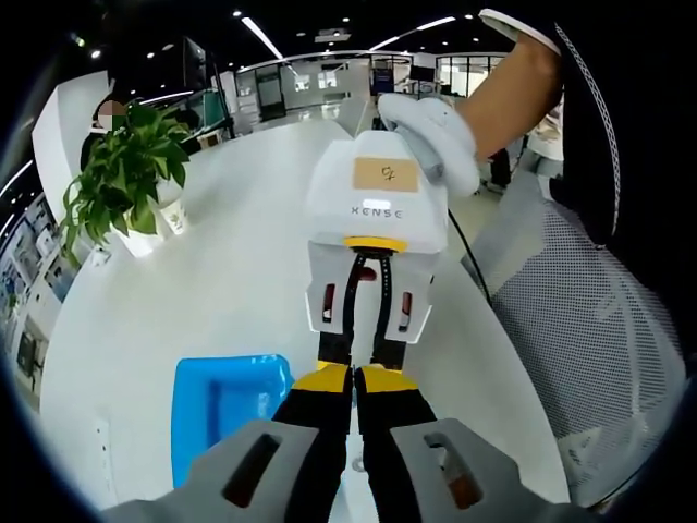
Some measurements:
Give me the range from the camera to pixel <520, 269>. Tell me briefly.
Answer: The camera is 24.8 cm from pixel <520, 269>.
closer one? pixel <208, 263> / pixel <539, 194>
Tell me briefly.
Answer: Pixel <539, 194> is closer to the camera.
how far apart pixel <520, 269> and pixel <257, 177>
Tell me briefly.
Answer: About 67.0 cm apart.
